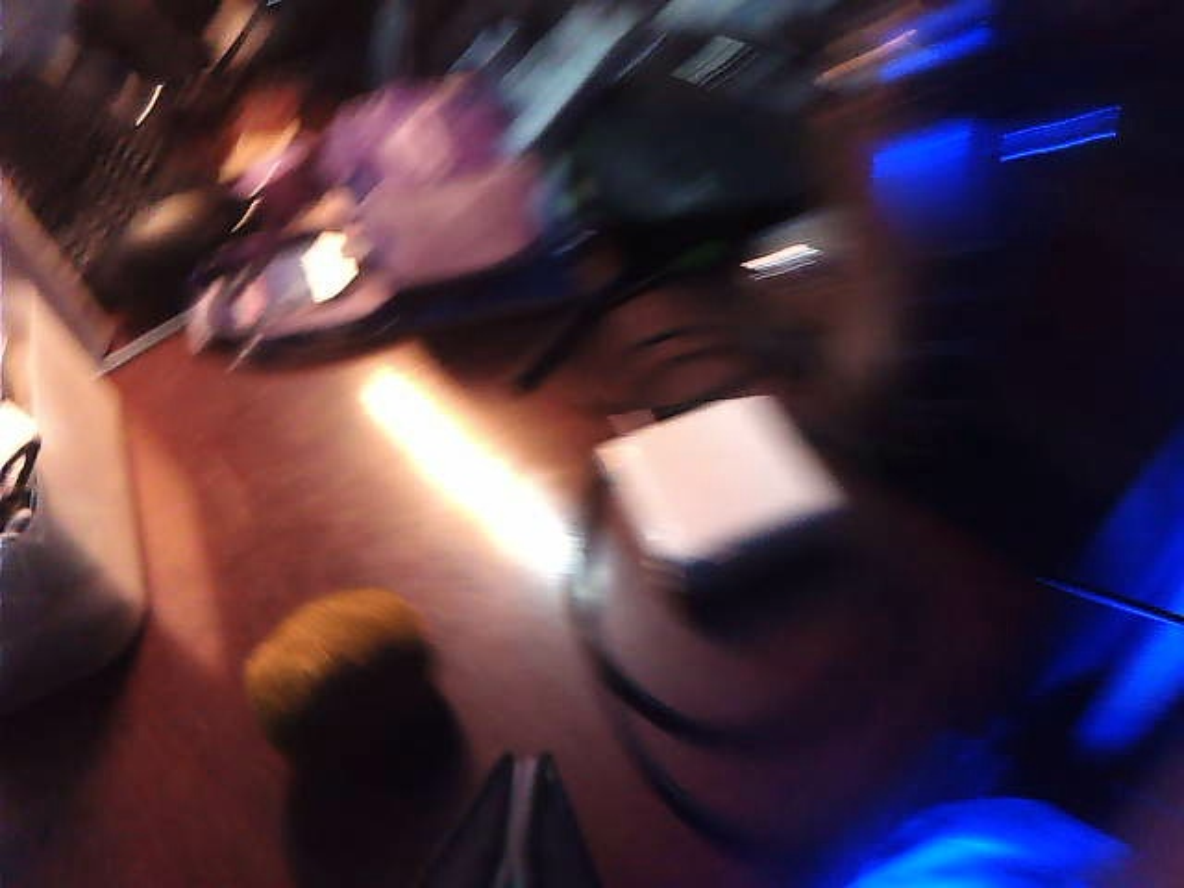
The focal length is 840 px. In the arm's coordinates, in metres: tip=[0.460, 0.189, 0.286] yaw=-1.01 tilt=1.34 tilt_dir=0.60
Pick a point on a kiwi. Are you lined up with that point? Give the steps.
Kiwi: at (333, 663)
Going straight down, the gripper lands: below the picture
Error right in the picture ≈ -0.115 m
Error up in the picture ≈ 0.117 m
Picture right, in the arm's axes = (cos(yaw), sin(yaw)) = (cos(-1.01), sin(-1.01)) = (0.532, -0.847)
Picture up, in the arm's axes = (-sin(yaw), cos(yaw)) = (0.847, 0.532)
Move = error right × picture right + error up × picture up = -0.115 × (0.532, -0.847) + 0.117 × (0.847, 0.532) = (0.038, 0.160) m
Target = tip + move = (0.460, 0.189) + (0.038, 0.160) = (0.498, 0.349) m
Distance to move = √(0.038² + 0.160²) = 0.164 m
Lined up (within 0.02 m)? 0.164 ≥ 0.02, so no
